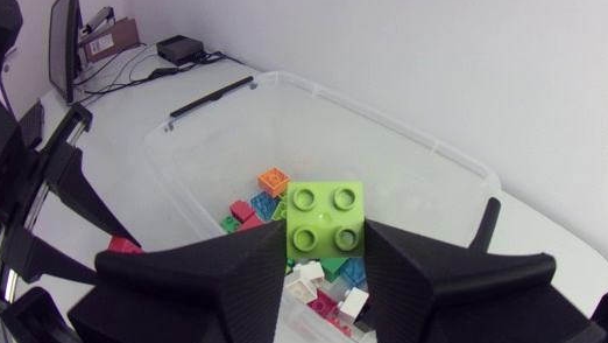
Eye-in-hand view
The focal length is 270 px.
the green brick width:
0.03 metres
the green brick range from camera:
0.10 metres
